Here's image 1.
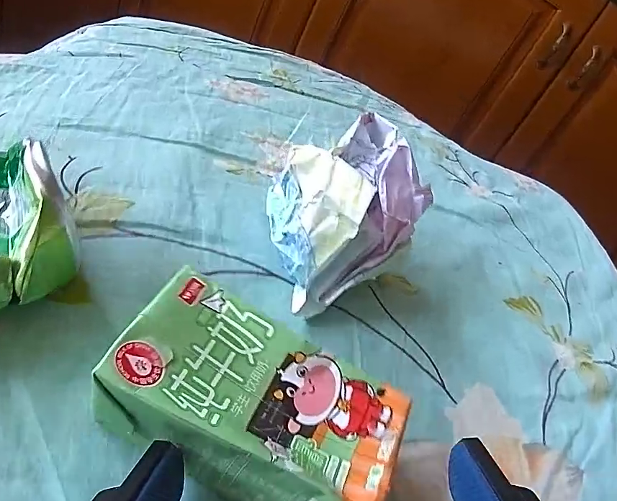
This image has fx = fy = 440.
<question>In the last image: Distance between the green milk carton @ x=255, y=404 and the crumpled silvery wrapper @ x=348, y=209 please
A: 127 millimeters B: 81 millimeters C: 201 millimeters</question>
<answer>B: 81 millimeters</answer>
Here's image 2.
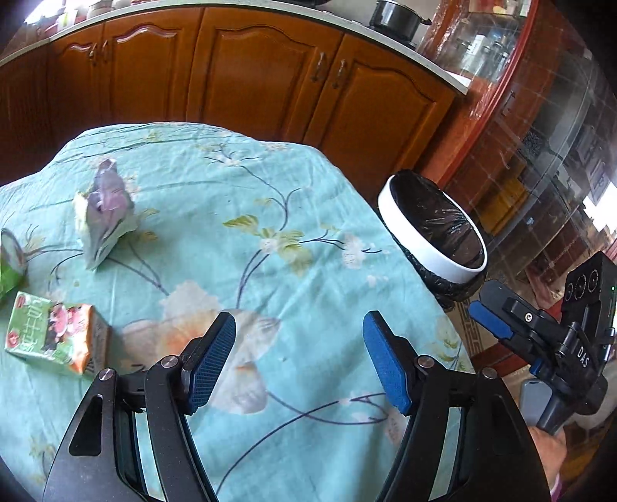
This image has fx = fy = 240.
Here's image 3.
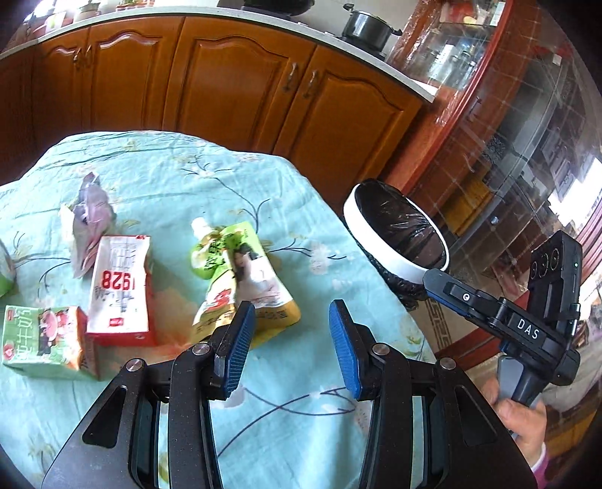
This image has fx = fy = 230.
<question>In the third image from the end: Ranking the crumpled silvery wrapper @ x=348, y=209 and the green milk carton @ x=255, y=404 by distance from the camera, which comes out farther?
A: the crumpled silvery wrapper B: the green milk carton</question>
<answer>A: the crumpled silvery wrapper</answer>
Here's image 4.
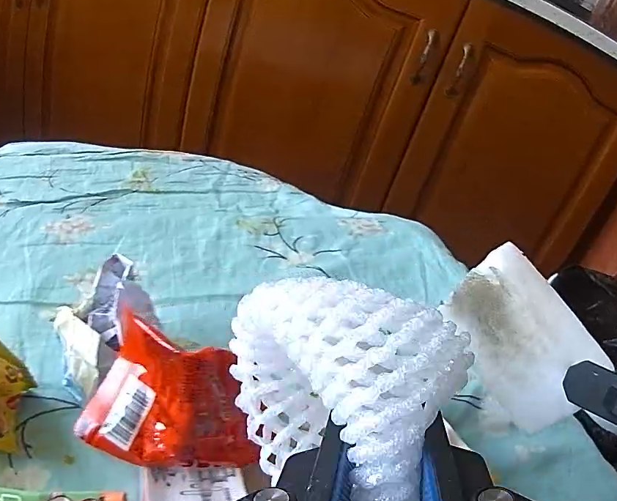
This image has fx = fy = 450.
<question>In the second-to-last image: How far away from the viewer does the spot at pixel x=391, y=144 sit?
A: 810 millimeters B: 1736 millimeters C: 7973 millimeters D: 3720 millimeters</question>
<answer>A: 810 millimeters</answer>
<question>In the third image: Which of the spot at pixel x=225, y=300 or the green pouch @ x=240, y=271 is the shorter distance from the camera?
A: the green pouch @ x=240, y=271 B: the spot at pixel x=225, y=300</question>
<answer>B: the spot at pixel x=225, y=300</answer>
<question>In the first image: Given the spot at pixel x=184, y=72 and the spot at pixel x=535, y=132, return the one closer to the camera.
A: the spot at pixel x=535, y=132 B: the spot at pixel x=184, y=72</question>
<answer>B: the spot at pixel x=184, y=72</answer>
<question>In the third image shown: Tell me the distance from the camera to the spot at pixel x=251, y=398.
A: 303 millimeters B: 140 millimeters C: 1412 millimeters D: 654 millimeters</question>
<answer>B: 140 millimeters</answer>
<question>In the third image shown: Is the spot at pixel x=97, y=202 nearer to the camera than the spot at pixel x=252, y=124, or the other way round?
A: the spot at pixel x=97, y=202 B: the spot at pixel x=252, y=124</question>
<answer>A: the spot at pixel x=97, y=202</answer>
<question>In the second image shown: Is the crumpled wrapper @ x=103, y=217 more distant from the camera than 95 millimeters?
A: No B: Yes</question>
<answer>B: Yes</answer>
